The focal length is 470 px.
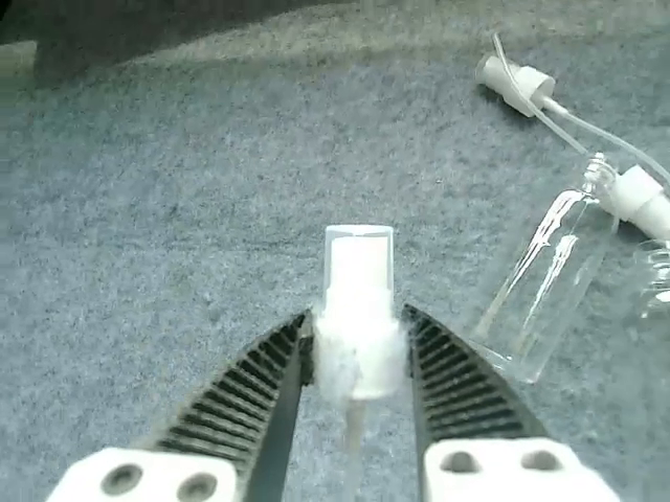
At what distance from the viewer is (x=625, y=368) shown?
0.706 ft

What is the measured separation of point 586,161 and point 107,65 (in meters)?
0.355

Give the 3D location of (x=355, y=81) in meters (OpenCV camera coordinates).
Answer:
(0.014, -0.111, 0.312)

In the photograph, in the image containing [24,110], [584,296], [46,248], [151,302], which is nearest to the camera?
[584,296]

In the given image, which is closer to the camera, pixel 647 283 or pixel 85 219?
pixel 647 283

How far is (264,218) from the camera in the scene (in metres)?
0.292

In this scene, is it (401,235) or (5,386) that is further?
(5,386)

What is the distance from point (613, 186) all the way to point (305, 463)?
20.1 centimetres

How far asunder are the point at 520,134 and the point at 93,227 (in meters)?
0.279

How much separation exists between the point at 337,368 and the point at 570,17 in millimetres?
280

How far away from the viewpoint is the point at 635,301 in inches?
8.80

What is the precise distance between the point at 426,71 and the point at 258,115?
11.4cm

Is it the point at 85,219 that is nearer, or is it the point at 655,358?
the point at 655,358

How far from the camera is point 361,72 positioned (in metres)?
0.313

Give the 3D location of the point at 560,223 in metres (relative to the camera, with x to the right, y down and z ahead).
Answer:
(0.117, -0.013, 0.245)

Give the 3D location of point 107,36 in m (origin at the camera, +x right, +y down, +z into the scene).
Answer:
(-0.188, -0.176, 0.392)

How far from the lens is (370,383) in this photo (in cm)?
11.5

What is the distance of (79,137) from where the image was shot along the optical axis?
0.358 meters

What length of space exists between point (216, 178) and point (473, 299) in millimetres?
180

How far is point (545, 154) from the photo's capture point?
261 mm

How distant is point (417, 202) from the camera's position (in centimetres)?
27.0

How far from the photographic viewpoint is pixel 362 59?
1.038 feet

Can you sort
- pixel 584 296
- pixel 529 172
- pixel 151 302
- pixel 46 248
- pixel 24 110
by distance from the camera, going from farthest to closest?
pixel 24 110
pixel 46 248
pixel 151 302
pixel 529 172
pixel 584 296
